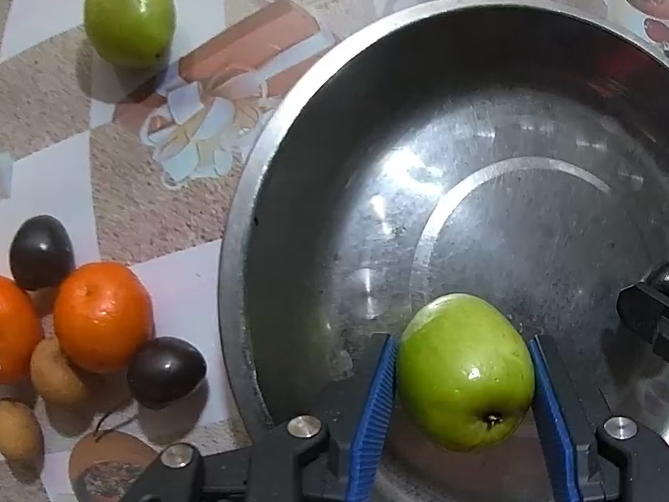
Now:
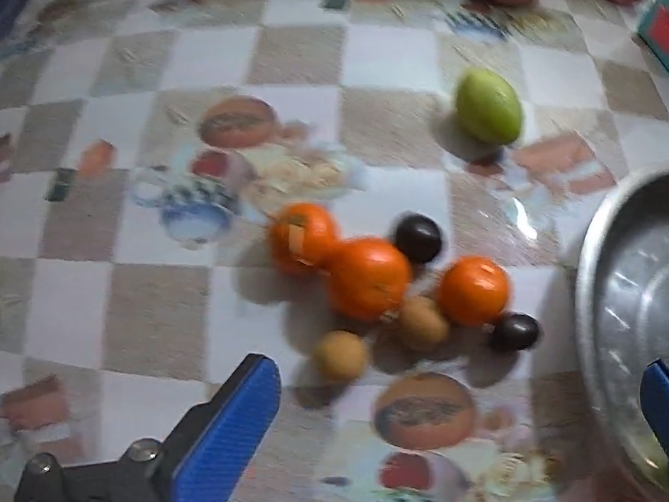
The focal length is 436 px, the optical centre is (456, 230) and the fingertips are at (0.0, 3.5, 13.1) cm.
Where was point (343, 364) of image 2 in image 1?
[4, 441]
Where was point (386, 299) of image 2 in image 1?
out of view
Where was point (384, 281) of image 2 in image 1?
out of view
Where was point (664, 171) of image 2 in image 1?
[429, 16]
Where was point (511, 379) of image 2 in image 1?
[203, 426]
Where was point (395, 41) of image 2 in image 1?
out of view
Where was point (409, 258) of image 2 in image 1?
[27, 288]
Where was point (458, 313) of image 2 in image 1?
[77, 358]
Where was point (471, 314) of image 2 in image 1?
[85, 358]
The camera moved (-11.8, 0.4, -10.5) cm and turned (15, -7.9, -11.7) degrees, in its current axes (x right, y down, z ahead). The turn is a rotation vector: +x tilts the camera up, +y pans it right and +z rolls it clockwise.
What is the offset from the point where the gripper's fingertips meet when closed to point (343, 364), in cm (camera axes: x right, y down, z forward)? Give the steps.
In image 1: (4, 441)
Lens distortion: too large to triangulate
Depth ≈ 18.6 cm
Right of the camera ≈ -5.1 cm
Down from the camera ≈ 6.0 cm
From the fingertips = (right, down, depth) − fingertips = (-5.1, 6.0, 18.6) − (0.0, 3.5, 13.1) = (-5.1, 2.5, 5.5) cm
If I closed now, would that point be between the fingertips? no
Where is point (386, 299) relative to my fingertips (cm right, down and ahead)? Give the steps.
In image 1: out of view, so can't triangulate
Depth ≈ 19.4 cm
Right of the camera = (x − centre x) × depth / focal length = (386 − 456) × 19.4 / 436 = -3.1 cm
Down from the camera = (y − centre y) × depth / focal length = (299 − 230) × 19.4 / 436 = 3.1 cm
From the fingertips = (right, down, depth) − fingertips = (-3.1, 3.1, 19.4) − (0.0, 3.5, 13.1) = (-3.1, -0.4, 6.3) cm
If I closed now, would that point be between the fingertips? no
